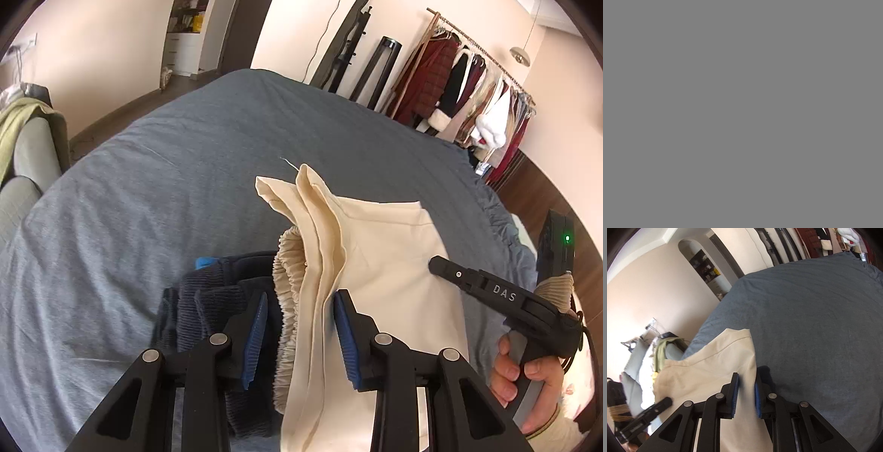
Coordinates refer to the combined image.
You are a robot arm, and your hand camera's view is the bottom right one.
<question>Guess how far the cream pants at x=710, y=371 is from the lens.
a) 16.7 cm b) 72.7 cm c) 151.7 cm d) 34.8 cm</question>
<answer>a) 16.7 cm</answer>
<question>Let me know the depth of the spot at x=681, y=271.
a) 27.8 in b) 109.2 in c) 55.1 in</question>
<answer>c) 55.1 in</answer>
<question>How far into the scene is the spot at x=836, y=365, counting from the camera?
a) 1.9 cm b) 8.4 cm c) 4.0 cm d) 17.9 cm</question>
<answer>d) 17.9 cm</answer>
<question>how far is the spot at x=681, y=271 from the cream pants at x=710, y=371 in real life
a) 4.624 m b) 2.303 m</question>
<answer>b) 2.303 m</answer>
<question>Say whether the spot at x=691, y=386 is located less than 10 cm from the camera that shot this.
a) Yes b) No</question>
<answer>b) No</answer>
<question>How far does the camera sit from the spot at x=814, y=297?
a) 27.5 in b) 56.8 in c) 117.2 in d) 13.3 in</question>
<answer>d) 13.3 in</answer>
